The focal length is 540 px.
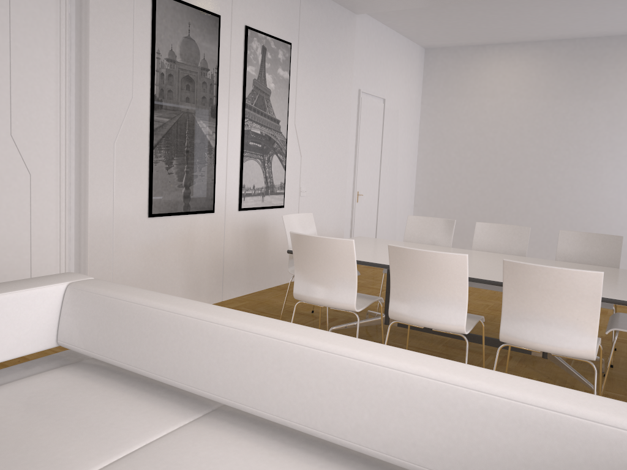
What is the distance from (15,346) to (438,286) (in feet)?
6.98

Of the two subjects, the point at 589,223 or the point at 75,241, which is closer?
the point at 75,241

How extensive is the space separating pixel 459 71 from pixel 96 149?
23.1 ft

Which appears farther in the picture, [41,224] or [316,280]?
[41,224]

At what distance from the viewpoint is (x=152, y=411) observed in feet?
5.95

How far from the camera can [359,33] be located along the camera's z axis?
7.48 metres

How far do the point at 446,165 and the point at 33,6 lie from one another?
727 cm

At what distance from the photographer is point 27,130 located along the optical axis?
3.65 m

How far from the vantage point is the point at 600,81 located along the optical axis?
8195 mm

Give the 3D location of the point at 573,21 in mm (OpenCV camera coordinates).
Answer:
(3552, -2769, 7420)

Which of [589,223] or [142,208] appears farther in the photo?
[589,223]

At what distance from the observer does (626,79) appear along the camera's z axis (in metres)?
8.02

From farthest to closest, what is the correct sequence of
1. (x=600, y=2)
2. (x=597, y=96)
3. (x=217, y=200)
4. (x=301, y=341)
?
1. (x=597, y=96)
2. (x=600, y=2)
3. (x=217, y=200)
4. (x=301, y=341)

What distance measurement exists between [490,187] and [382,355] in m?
8.20

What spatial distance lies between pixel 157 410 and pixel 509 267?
1.91 meters

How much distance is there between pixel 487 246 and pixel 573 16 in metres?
4.20

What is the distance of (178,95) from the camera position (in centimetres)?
452

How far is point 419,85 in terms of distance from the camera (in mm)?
9545

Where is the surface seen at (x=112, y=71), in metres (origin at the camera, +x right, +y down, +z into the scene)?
(-1.47, -1.11, 3.98)

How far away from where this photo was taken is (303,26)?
601 centimetres

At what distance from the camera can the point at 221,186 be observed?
5.12m

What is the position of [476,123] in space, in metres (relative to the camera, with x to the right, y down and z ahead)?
(2.76, -1.70, 9.20)

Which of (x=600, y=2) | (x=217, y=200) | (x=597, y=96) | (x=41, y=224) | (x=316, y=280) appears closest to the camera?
(x=316, y=280)
